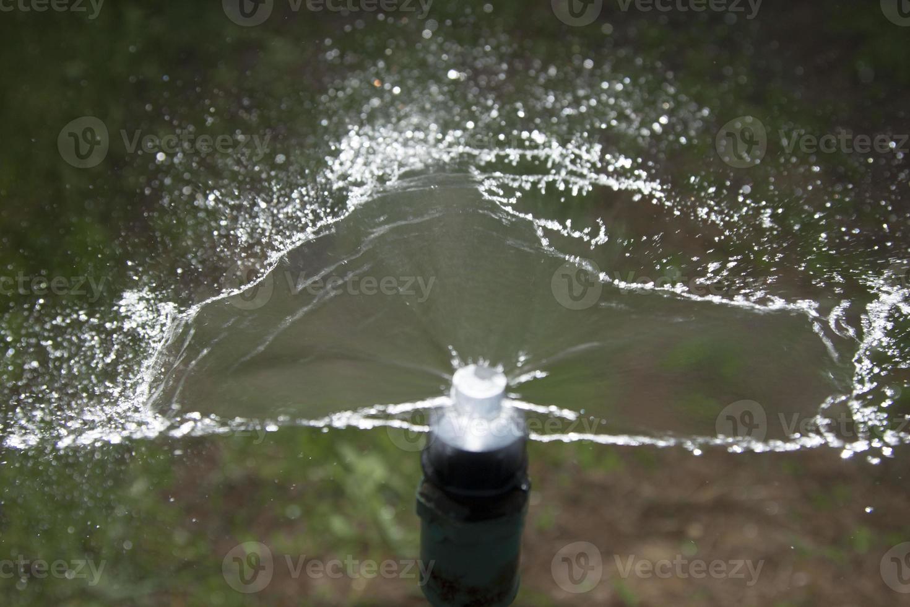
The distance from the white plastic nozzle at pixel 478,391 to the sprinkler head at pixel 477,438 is 0.012 metres.
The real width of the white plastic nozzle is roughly 0.014 metres.
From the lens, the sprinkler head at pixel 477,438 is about 0.315 metres away.
